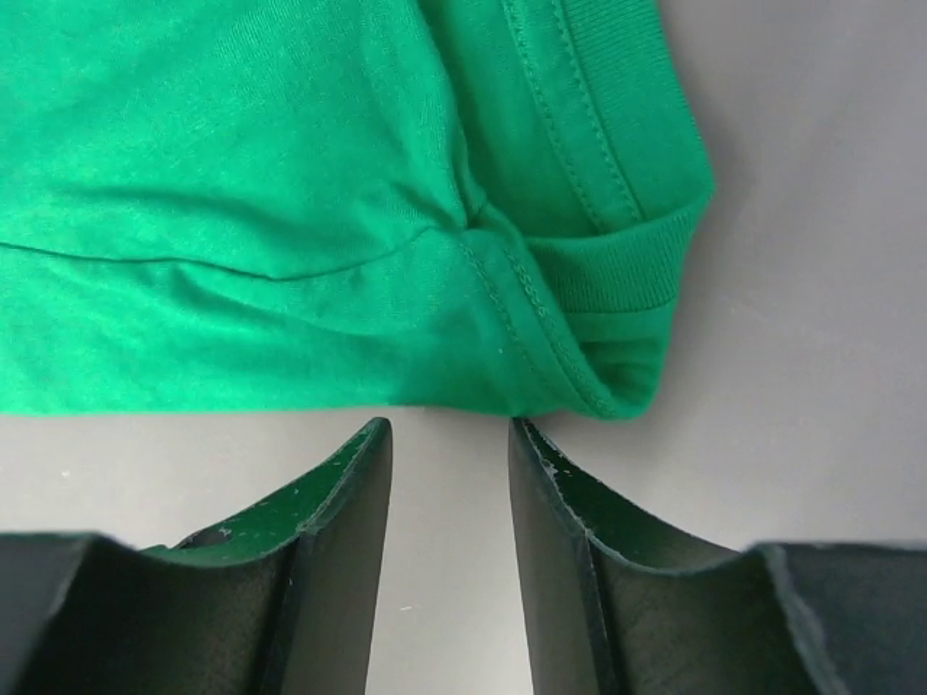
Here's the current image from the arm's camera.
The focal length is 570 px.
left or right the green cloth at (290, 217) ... Left
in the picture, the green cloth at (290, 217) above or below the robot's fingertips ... Above
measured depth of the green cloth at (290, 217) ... 0.144 m
